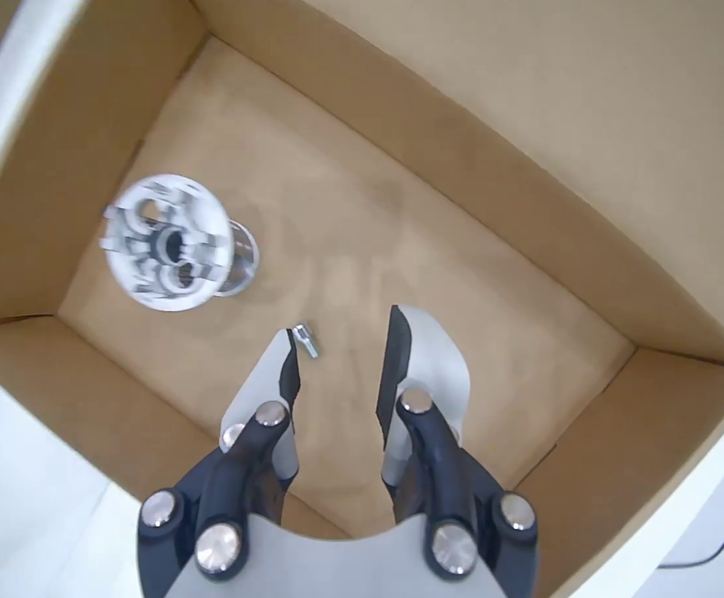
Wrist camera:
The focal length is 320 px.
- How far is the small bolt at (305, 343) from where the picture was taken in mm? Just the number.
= 187
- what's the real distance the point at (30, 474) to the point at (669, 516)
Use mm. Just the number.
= 457
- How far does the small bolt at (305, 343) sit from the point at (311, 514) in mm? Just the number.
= 111
